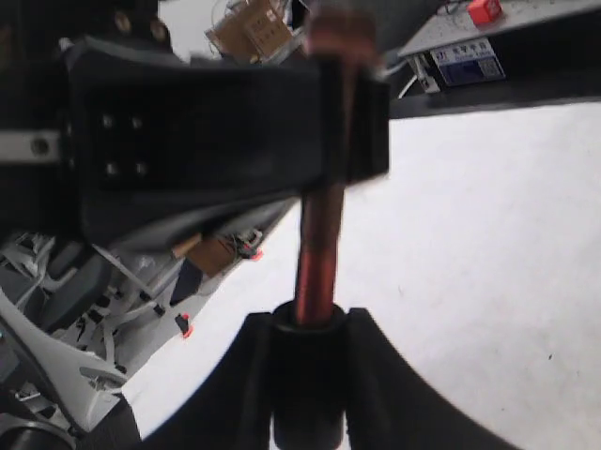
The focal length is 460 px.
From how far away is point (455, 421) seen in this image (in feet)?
0.234

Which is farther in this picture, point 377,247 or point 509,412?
point 377,247

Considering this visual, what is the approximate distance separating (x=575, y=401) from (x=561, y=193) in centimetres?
22.4

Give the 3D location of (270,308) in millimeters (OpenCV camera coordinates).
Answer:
(-42, 135, 599)

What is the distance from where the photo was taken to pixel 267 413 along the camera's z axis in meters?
0.097

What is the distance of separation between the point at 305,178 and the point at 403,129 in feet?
2.235

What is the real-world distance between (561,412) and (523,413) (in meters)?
0.024

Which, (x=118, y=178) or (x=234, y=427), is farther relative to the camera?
(x=118, y=178)

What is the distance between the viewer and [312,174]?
103 mm

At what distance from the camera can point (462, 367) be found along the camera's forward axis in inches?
14.56

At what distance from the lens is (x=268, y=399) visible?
9.8cm

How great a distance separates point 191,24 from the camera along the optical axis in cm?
324.4

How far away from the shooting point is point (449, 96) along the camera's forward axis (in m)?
0.799

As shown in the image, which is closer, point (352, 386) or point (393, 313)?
point (352, 386)

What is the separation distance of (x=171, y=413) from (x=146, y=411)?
0.166ft

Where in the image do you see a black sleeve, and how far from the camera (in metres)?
(305, 376), 0.101 metres

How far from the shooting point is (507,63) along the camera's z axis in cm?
71.5

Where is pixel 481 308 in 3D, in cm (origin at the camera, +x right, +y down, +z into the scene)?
(15.7, 9.2, 41.0)
